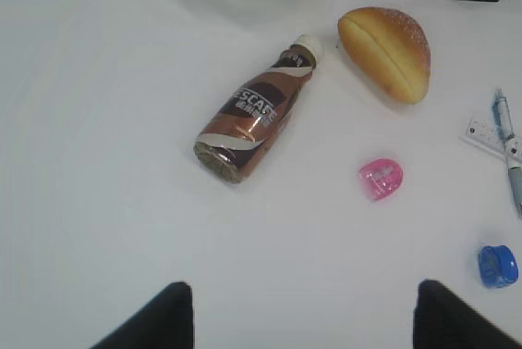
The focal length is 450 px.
How much space is there between your fingertips and the coffee at column 257, row 112 in cm?

30.2

